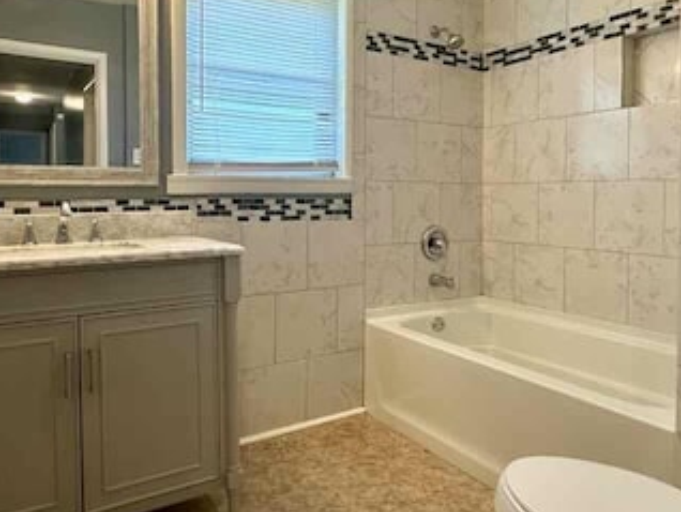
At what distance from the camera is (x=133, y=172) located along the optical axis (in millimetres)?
2120

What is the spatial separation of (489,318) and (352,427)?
939 millimetres

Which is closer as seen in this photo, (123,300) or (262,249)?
(123,300)

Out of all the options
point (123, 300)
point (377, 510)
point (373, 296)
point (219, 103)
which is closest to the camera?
point (123, 300)

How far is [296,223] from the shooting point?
2.52m

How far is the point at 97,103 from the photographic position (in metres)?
2.05

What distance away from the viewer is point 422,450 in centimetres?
240

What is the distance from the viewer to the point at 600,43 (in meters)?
2.40

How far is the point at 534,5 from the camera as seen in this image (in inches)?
106

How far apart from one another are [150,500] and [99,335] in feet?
1.73

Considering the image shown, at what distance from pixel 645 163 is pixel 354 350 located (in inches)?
61.3

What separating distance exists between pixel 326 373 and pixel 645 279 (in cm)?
148

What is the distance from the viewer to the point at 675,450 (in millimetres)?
1538

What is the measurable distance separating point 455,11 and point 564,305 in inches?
64.2

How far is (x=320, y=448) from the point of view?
242cm

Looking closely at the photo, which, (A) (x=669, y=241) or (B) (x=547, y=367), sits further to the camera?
(B) (x=547, y=367)

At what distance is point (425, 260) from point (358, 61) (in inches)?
42.2

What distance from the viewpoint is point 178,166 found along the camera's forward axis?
2.22 m

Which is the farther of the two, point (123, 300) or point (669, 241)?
point (669, 241)

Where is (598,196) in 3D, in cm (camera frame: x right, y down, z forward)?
(119, -28, 249)

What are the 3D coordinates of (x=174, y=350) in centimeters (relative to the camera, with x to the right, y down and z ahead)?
(-50, 28, 174)

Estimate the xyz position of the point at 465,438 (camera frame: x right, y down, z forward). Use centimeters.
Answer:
(50, 70, 223)

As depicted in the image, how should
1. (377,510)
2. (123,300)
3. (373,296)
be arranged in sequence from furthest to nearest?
(373,296) > (377,510) > (123,300)
